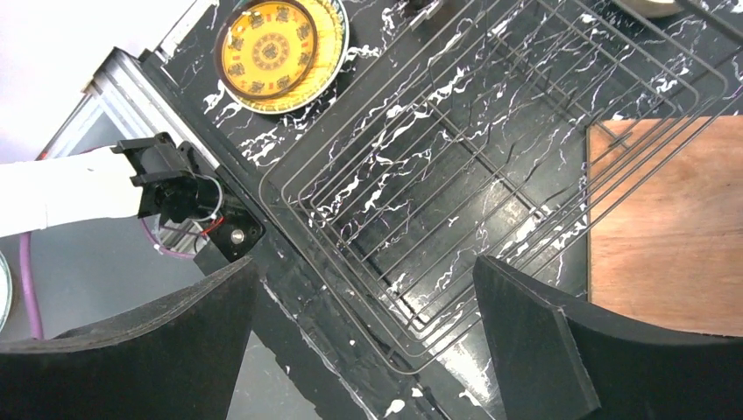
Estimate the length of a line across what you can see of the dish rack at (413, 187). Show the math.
Real span ≈ 34.3 cm
Opposite edges: (380, 57), (584, 246)
Span in the image = √((584 − 380)² + (246 − 57)²) = 278 px
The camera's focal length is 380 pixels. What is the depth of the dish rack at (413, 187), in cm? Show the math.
Depth = focal length × real span ÷ span in the image = 380 × 34.3 ÷ 278 = 46.9 cm
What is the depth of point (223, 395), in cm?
11.3
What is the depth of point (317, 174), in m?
0.510
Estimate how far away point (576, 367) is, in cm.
7.6
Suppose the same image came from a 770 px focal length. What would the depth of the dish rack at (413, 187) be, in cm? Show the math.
Depth = focal length × real span ÷ span in the image = 770 × 34.3 ÷ 278 = 95.0 cm
